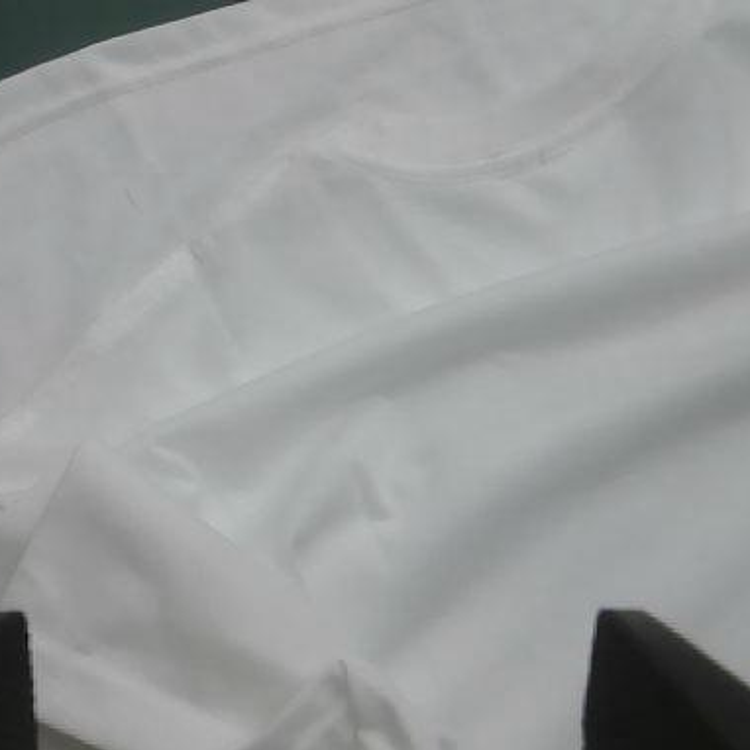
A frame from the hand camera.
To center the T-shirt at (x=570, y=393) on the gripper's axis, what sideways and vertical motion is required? Right 3.6 in and down 1.5 in.
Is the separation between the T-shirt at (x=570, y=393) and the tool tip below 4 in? No.
